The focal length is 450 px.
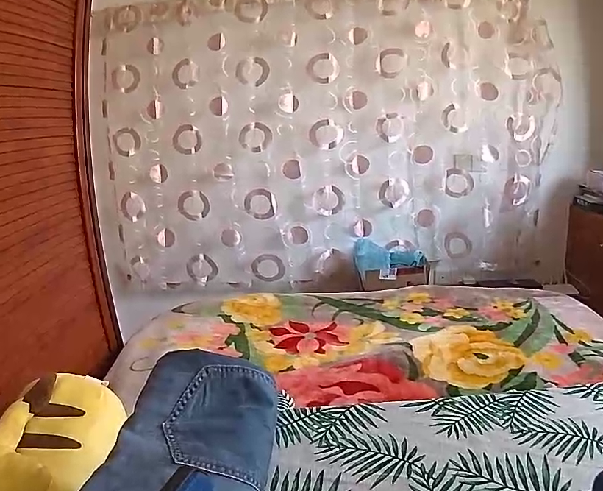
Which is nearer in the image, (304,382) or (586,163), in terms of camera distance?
(304,382)

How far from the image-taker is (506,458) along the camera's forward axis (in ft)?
1.215

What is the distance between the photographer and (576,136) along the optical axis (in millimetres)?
2007

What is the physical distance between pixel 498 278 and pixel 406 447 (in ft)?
6.402

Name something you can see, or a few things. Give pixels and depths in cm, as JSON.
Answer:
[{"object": "floral blanket", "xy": [412, 351], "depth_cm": 109.6}, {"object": "yellow plush toy", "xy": [23, 470], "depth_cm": 46.2}, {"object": "circle-patterned curtain", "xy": [323, 140], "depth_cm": 211.0}]

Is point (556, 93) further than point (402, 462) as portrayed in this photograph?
Yes

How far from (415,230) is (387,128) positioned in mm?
525

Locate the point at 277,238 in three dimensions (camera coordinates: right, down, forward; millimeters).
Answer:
(-117, -38, 2212)

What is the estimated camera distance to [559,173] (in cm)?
204.9

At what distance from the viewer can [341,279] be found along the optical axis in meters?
2.237

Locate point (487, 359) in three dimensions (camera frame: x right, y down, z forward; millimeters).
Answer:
(465, 279, 1038)

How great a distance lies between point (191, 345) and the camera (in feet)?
3.888

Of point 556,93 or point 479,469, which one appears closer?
point 479,469

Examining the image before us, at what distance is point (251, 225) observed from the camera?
219.9 centimetres

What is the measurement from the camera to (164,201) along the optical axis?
217.3cm

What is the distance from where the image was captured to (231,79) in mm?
2038

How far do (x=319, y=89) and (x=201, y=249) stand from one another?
94.6 cm

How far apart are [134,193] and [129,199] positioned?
41 millimetres
